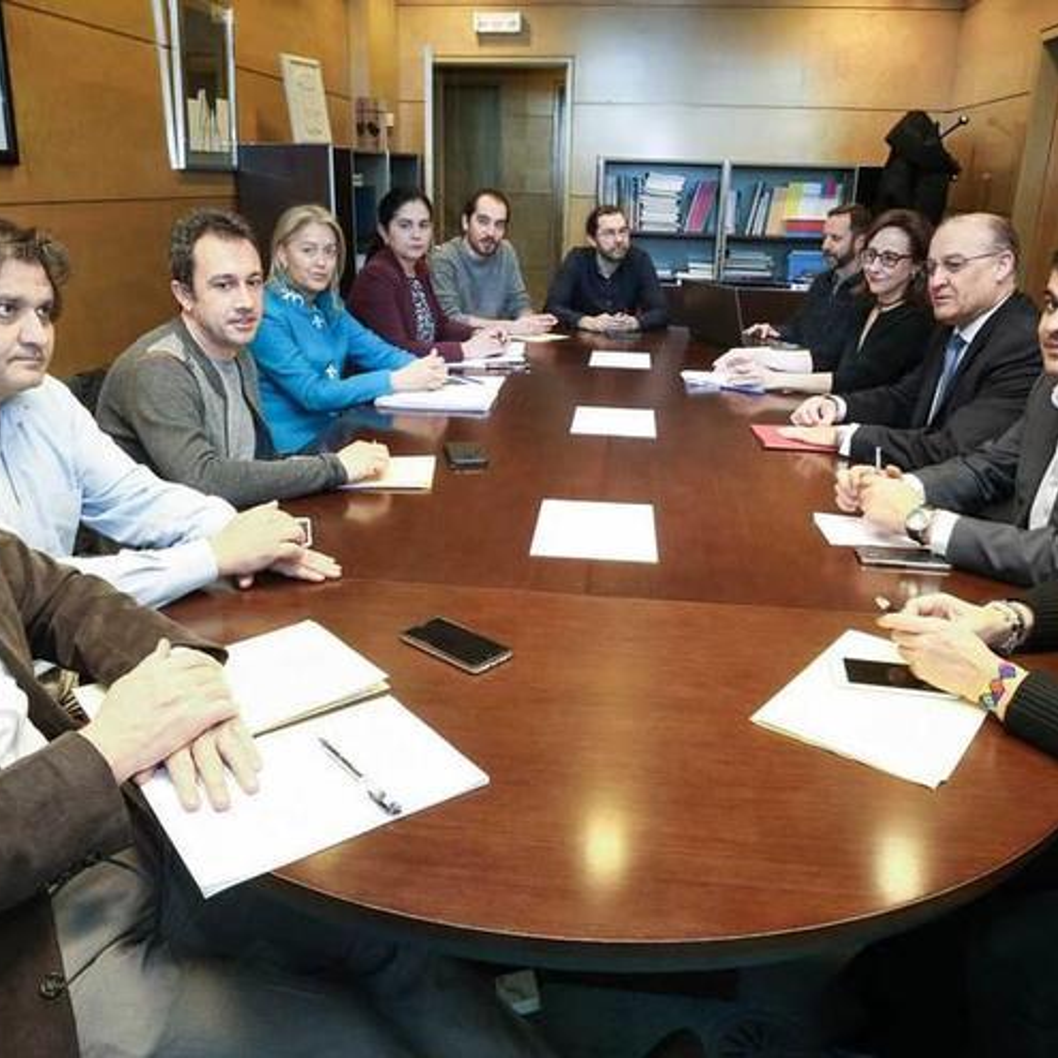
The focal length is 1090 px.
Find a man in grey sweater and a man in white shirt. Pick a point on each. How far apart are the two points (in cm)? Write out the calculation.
Man in grey sweater: at (214, 381), depth ≈ 227.5 cm
Man in white shirt: at (45, 424), depth ≈ 178.9 cm
Offset in the image plane ≈ 19.2 cm
Depth offset = 227.5 - 178.9 = 48.6 cm
Distance = √(offset in the image plane² + depth offset²) = √(19.2² + 48.6²) = 52.3 cm
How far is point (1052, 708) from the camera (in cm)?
127.1
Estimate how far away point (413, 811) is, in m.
1.140
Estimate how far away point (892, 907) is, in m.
1.044
